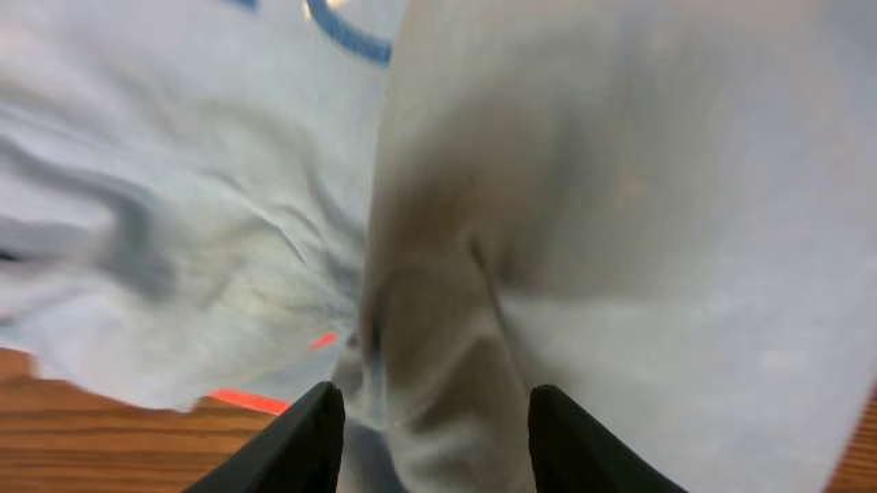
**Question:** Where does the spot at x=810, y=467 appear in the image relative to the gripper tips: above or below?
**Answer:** below

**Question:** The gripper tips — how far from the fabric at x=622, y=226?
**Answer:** 96 mm

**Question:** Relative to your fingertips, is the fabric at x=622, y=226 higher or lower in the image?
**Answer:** higher

